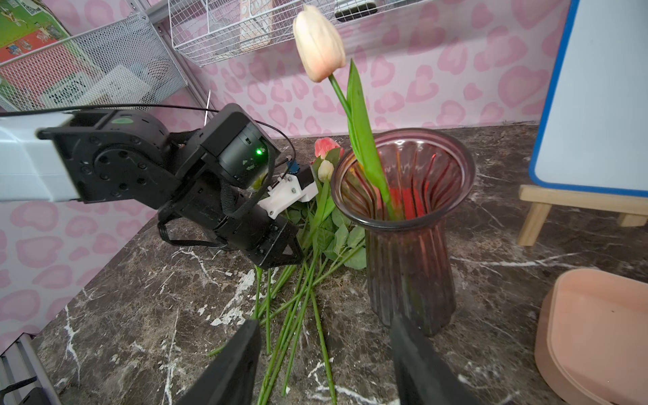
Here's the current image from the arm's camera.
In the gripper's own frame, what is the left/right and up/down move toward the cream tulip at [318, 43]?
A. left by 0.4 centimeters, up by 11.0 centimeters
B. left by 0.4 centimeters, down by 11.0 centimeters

A.

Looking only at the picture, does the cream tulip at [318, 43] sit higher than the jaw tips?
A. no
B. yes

B.

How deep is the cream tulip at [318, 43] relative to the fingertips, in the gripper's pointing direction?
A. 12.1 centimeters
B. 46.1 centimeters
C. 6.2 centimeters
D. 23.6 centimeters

A.

